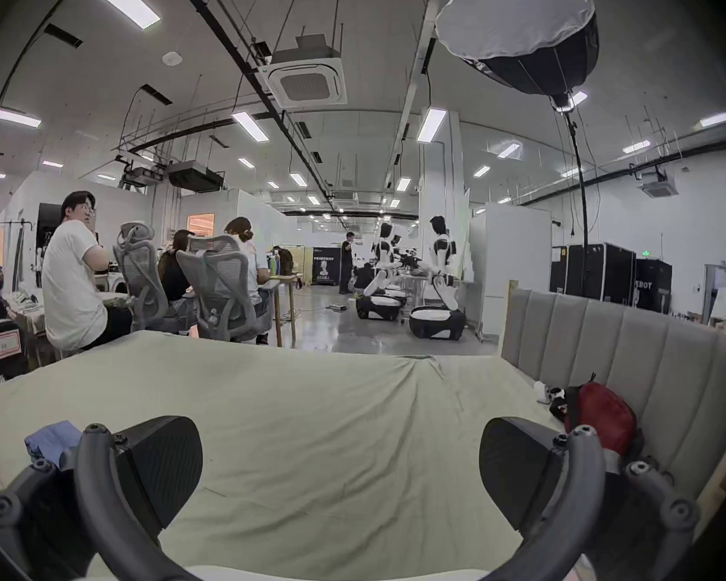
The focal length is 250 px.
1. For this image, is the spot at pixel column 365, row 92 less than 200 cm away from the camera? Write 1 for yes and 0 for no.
0
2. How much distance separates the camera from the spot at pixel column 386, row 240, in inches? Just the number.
152.6
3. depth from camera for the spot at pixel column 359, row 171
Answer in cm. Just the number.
796.5
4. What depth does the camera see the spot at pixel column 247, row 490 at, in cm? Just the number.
32.2
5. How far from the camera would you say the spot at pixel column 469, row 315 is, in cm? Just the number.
346.2
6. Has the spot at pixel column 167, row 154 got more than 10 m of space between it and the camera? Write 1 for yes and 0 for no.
0
